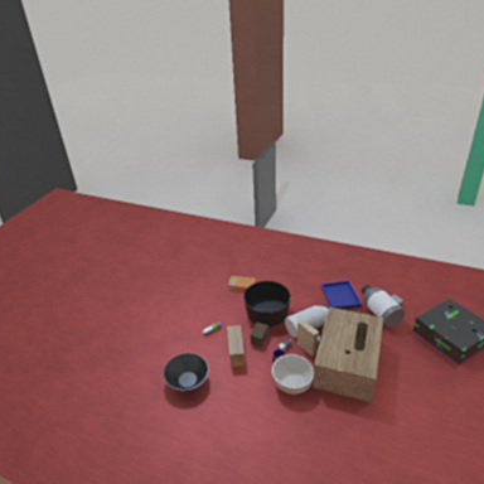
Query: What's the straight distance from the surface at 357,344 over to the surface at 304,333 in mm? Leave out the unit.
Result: 124
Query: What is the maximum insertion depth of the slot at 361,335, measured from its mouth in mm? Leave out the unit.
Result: 44
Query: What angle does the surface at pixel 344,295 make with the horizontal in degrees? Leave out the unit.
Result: 1
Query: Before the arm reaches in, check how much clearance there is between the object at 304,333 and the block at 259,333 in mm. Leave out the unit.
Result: 76
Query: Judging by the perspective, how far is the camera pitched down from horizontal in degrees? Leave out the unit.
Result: 35
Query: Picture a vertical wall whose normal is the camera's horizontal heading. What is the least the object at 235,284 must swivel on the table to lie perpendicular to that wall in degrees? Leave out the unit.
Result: 75
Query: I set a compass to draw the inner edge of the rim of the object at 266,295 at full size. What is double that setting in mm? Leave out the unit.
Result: 121
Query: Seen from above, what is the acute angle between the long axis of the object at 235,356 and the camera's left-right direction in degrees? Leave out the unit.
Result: 84
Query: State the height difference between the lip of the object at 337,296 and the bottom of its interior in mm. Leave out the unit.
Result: 11
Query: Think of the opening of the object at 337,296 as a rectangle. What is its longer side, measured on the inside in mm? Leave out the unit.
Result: 90
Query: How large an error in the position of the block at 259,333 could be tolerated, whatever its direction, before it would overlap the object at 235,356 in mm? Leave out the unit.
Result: 20
